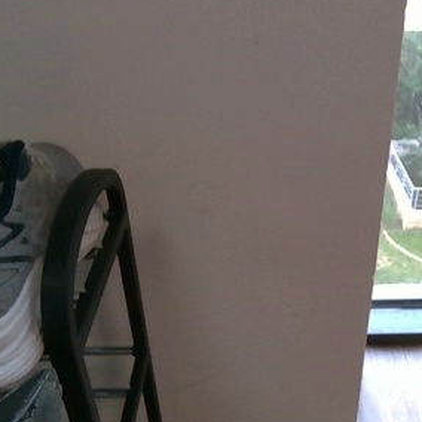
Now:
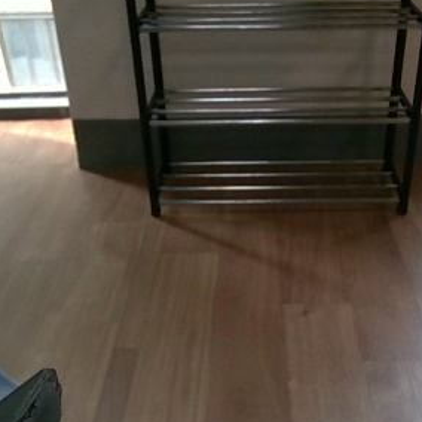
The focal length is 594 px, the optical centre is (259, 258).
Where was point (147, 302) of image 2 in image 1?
hidden
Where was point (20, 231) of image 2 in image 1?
hidden
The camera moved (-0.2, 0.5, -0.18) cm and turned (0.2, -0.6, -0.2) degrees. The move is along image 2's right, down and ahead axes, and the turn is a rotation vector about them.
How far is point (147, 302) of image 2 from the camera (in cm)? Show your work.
Match in image 1: hidden, so can't triangulate
Depth by eye ≈ 93.6 cm
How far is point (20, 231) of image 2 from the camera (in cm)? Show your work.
Match in image 1: hidden, so can't triangulate
Depth by eye ≈ 111.7 cm
